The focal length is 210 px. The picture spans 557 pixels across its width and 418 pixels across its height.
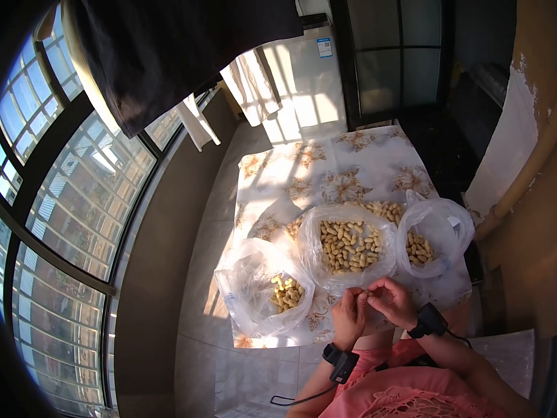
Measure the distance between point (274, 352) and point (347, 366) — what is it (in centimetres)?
71.0

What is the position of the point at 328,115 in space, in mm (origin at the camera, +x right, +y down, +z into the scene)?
(291, -568, 1176)

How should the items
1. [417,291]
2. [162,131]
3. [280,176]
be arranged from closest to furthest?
[417,291] → [280,176] → [162,131]

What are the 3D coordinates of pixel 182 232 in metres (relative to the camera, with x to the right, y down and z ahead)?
(-0.613, 0.147, 1.249)

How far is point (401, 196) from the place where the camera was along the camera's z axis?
0.507 meters

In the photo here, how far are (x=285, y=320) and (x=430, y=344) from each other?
11.87 inches

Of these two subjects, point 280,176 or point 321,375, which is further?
point 280,176

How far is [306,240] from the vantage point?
0.452 meters

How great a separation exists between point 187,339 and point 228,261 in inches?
37.79

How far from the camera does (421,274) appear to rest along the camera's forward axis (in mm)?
349

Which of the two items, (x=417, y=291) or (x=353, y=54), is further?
(x=353, y=54)

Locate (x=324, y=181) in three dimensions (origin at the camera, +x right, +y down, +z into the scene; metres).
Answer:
(0.136, -0.081, 0.618)

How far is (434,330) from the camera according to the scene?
0.263m

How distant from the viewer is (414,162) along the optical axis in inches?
21.66

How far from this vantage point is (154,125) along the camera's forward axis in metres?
1.390

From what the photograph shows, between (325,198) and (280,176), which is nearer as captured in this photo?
(325,198)

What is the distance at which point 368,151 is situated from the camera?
62.7 cm

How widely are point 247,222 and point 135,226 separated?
2.726ft

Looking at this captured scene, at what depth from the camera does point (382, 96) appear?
1.106 metres

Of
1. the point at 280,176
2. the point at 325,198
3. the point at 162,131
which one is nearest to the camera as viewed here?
the point at 325,198

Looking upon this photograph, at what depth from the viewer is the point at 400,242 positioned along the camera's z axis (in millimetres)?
383

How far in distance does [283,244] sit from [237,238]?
0.469 ft

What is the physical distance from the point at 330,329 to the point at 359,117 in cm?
127.9
